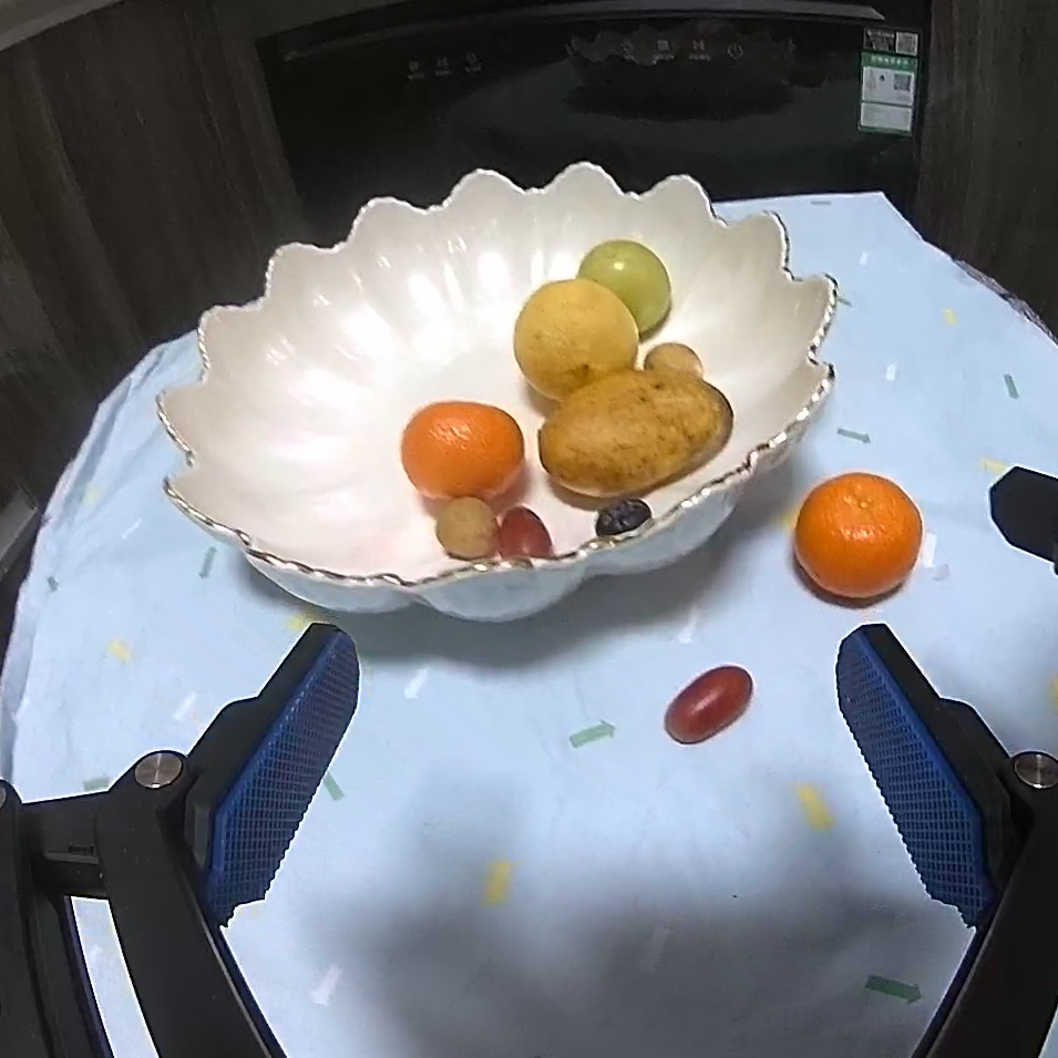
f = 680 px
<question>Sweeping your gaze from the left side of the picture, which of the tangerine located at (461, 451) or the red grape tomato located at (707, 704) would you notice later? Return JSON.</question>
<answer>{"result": "the red grape tomato"}</answer>
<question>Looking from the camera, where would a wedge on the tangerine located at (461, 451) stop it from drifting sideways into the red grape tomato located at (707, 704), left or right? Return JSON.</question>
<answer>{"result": "right"}</answer>
